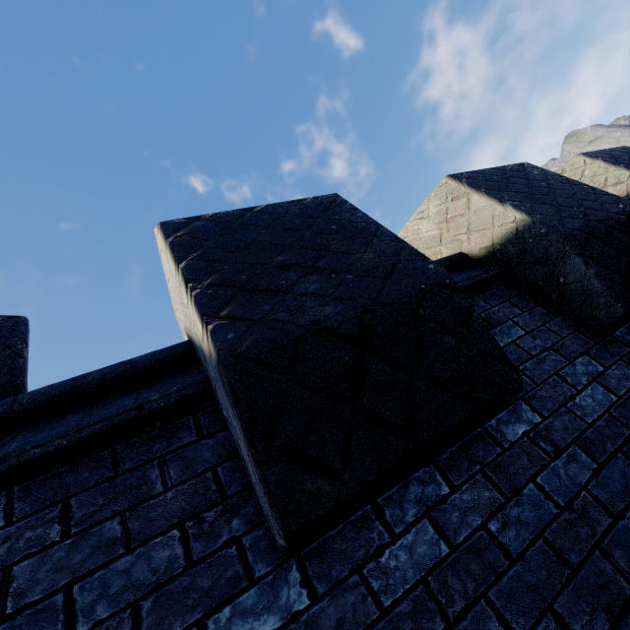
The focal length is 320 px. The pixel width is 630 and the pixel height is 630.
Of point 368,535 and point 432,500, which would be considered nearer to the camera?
point 368,535

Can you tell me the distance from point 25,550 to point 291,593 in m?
0.99

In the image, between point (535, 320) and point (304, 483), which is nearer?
point (304, 483)

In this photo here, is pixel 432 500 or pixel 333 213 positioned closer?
pixel 432 500

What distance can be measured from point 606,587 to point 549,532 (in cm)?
22

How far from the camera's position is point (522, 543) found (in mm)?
1308

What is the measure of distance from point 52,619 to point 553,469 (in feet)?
6.93

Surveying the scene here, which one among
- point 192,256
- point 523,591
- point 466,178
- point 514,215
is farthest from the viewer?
point 466,178

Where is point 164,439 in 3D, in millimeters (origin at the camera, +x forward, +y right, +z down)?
(1484, -707, 587)

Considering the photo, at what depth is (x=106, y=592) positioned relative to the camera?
43.0 inches

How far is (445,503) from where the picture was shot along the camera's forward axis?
1.39 m

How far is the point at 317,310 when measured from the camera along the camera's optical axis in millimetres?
1448

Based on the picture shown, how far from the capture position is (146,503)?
4.24 ft

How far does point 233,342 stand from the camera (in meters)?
1.27

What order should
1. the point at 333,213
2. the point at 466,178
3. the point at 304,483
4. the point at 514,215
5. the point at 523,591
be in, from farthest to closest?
the point at 466,178, the point at 514,215, the point at 333,213, the point at 523,591, the point at 304,483

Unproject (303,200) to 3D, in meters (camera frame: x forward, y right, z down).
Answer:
(2.29, -0.08, -0.83)

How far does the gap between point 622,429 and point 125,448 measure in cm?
259

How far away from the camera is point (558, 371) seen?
6.59ft

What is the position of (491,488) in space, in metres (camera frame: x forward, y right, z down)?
(1.46, 0.82, 0.80)

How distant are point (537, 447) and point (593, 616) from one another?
0.64 metres

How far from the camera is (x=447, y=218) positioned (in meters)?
3.07

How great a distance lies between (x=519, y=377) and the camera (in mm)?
1577

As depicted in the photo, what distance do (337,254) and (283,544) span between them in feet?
4.50
